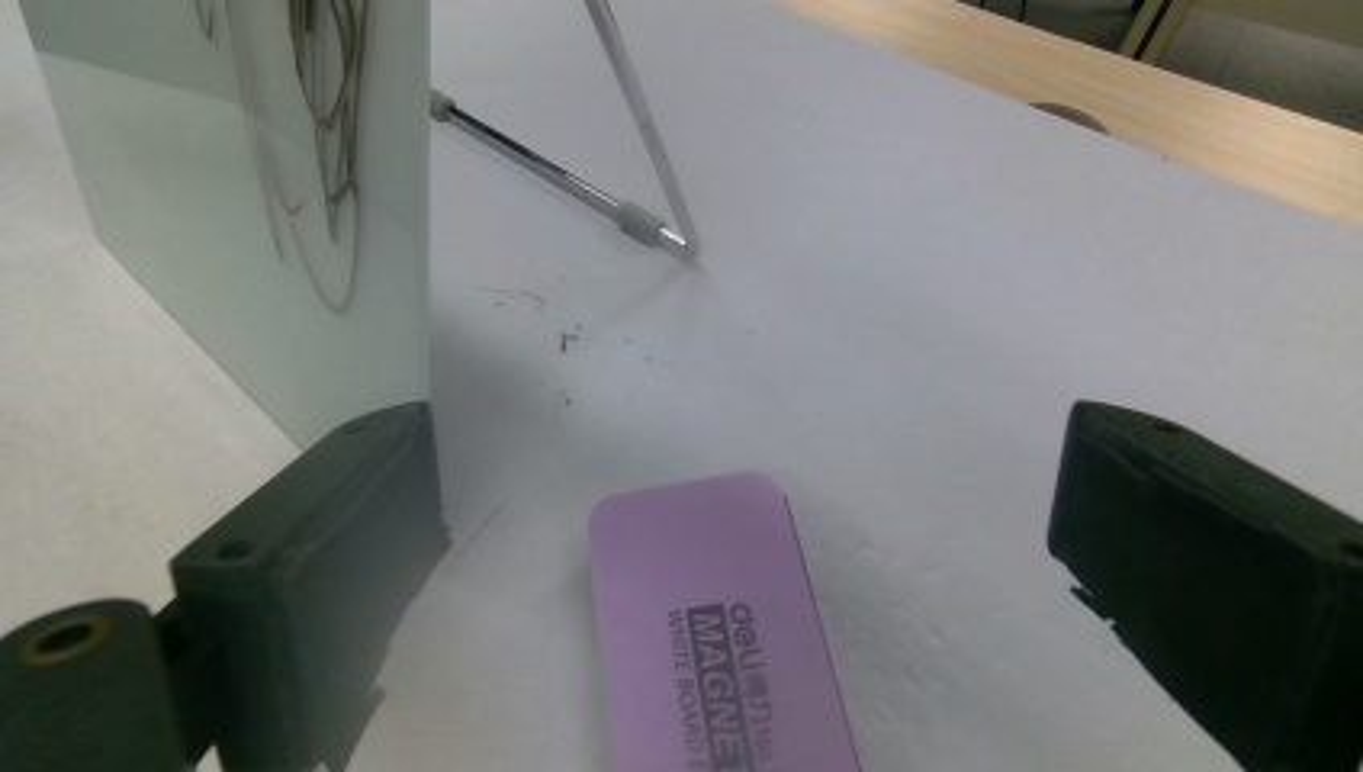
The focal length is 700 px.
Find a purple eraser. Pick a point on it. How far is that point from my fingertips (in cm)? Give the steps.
Where the fingertips would meet: at (735, 426), depth ≈ 11.2 cm
Purple eraser: at (721, 683), depth ≈ 15.0 cm
Forward = object depth - fingertip depth = 15.0 - 11.2 = 3.8 cm
Right of the fingertips ≈ 0.0 cm
Down from the fingertips ≈ 5.8 cm
Straight-line distance = sqrt(forward^2 + right^2 + down^2) = sqrt(3.8^2 + 0.0^2 + 5.8^2) = 6.9 cm
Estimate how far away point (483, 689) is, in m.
0.177
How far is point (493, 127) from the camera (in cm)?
31.5
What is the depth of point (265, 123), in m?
0.152
